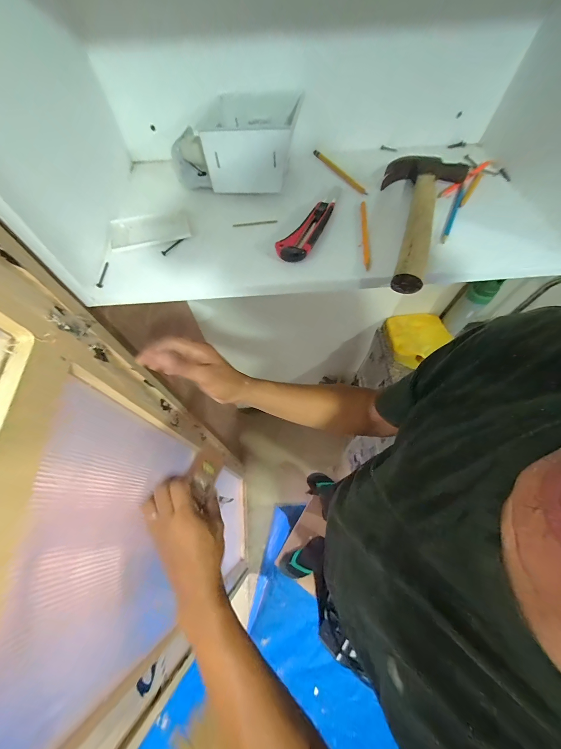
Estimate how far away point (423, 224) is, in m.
0.383
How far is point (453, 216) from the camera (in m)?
0.411
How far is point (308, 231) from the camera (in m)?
0.387
